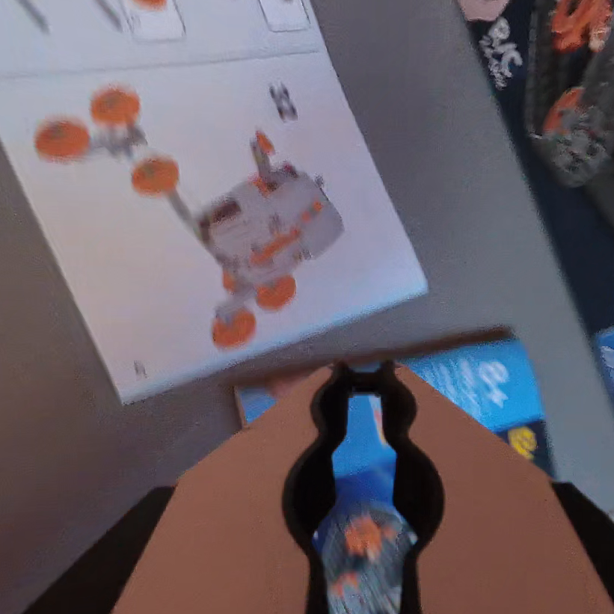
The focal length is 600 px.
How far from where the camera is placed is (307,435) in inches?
4.15

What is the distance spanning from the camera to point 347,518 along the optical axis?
0.643 ft

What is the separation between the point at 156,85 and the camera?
227 millimetres

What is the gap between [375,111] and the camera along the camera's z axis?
10.38 inches

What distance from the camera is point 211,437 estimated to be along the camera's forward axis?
193 millimetres

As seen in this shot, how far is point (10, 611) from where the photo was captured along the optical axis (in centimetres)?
15.7

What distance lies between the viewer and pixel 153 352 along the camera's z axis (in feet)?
0.641

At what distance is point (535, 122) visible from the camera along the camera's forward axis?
0.272 metres
